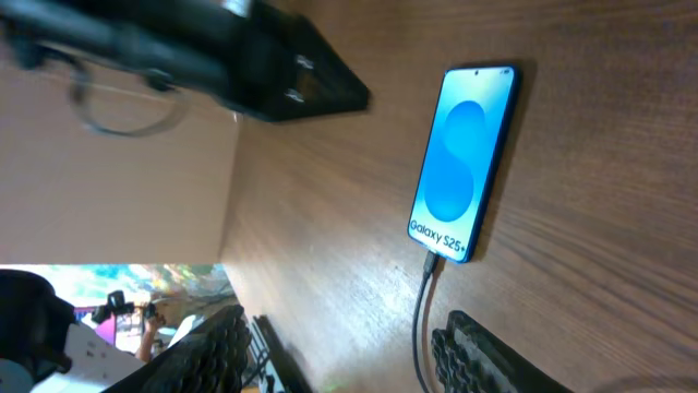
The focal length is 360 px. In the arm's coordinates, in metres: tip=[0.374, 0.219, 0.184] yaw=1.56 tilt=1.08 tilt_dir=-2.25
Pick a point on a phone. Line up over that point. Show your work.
Phone: pixel (478, 88)
Spot straight below the gripper: (625, 286)
Gap right in the image ≈ -0.083 m
Gap up in the image ≈ 0.149 m
Image right, in the arm's axes = (cos(yaw), sin(yaw)) = (cos(1.56), sin(1.56)) = (0.011, 1.000)
Image up, in the arm's axes = (-sin(yaw), cos(yaw)) = (-1.000, 0.011)
Move = gap right × image right + gap up × image up = -0.083 × (0.011, 1.000) + 0.149 × (-1.000, 0.011) = (-0.150, -0.081) m
New position = tip + move = (0.374, 0.219) + (-0.150, -0.081) = (0.224, 0.138) m
Distance to move = √((-0.150)² + (-0.081)²) = 0.170 m
Already lined up (within 0.02 m)? 0.170 ≥ 0.02, so no
